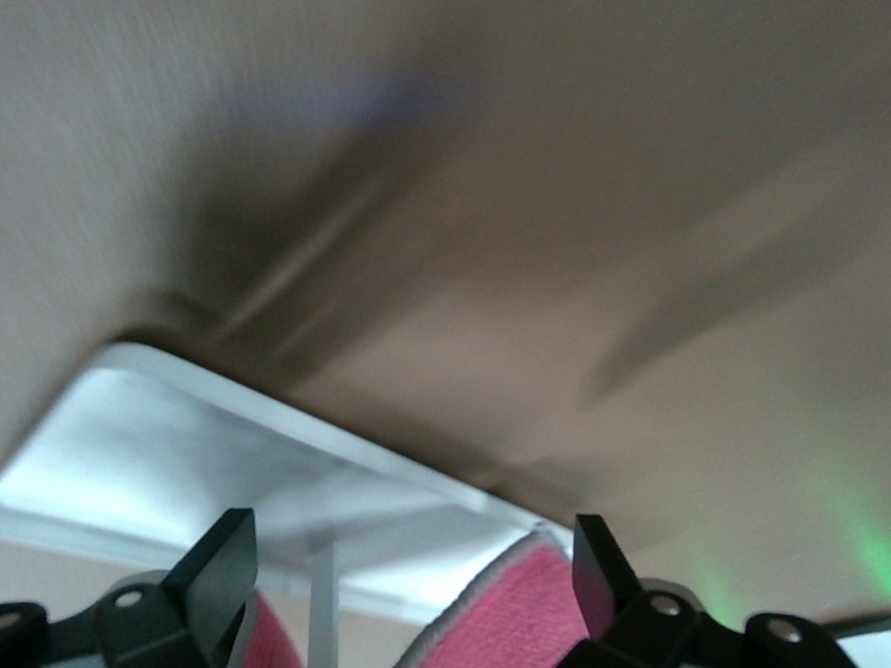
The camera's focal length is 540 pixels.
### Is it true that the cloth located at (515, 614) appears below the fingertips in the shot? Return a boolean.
True.

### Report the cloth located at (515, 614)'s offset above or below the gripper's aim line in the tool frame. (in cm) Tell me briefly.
Should be 2.4 cm down.

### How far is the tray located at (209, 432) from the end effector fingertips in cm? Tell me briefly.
My estimate: 7.1 cm.

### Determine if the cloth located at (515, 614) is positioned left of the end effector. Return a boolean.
false

